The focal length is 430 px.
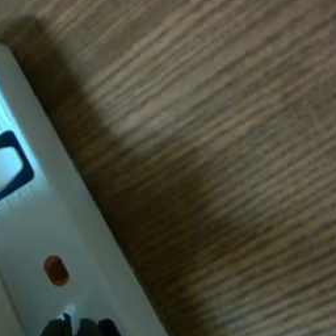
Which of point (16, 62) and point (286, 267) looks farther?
point (16, 62)

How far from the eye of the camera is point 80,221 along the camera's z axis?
0.105 meters

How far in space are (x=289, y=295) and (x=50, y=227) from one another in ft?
0.188

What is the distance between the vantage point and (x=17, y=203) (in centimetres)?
10.3

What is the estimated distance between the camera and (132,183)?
115mm

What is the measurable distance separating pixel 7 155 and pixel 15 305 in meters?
0.038

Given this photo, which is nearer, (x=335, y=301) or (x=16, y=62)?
(x=335, y=301)

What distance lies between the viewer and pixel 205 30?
109mm

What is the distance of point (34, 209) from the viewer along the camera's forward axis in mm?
102

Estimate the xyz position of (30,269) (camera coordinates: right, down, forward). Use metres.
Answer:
(-0.033, 0.025, 0.099)

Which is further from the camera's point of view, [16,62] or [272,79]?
[16,62]

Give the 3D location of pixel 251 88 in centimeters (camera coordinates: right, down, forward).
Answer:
(1.8, -1.8, 10.5)

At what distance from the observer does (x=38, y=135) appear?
0.368 ft

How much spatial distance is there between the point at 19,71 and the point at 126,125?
3.8cm

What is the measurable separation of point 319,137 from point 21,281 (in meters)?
0.076

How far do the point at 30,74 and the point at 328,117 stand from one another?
8.1cm

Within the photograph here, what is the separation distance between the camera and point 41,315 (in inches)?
3.83

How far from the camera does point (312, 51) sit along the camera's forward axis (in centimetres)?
10.1

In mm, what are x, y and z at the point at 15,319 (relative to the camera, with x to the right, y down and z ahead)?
(-33, 33, 87)

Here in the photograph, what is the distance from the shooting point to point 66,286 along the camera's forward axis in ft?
0.323
